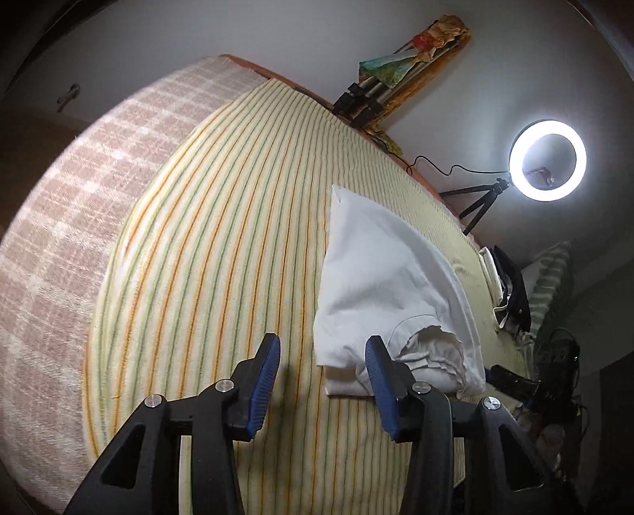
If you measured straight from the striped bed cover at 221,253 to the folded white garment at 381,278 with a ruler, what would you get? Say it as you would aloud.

Thirteen centimetres.

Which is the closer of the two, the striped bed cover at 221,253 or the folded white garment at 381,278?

The striped bed cover.

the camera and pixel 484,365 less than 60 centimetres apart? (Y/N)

Y.

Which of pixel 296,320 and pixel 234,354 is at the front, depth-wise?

Pixel 234,354.

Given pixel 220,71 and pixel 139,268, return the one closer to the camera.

Pixel 139,268.

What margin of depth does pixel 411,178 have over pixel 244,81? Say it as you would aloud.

Twenty centimetres.

